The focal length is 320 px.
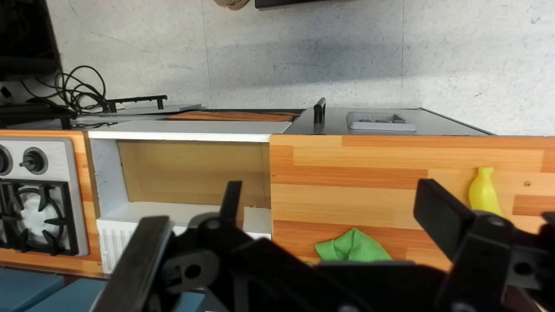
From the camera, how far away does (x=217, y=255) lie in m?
0.10

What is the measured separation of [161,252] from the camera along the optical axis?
0.321ft

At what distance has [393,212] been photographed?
45.6 cm

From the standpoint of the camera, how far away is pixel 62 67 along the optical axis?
1236 mm

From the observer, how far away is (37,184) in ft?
1.89

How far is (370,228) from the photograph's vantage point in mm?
467

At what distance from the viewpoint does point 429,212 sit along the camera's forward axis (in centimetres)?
14.8

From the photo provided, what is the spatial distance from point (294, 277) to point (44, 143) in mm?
651

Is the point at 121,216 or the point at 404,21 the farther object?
the point at 404,21

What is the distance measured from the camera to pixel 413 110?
89.1 cm

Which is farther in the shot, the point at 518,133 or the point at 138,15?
the point at 138,15

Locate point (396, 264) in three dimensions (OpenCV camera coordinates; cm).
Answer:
(3.6, 3.3, 9.6)

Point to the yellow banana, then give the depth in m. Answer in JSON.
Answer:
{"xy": [482, 193], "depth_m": 0.403}

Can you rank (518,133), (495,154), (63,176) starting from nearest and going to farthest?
(495,154), (63,176), (518,133)

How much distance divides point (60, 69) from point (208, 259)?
1437 millimetres

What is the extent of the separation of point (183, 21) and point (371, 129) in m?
0.85

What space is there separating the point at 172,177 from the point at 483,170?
50.7cm

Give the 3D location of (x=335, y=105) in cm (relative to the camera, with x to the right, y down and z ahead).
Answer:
(19.3, -16.8, 104.1)
